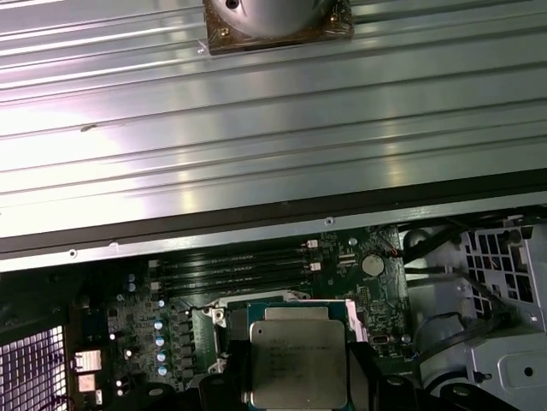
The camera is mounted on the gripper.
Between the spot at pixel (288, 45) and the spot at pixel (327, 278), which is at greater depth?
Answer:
The spot at pixel (288, 45)
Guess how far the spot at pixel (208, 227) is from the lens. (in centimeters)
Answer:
17.9 centimetres
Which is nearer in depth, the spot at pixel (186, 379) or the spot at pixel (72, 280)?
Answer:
The spot at pixel (72, 280)
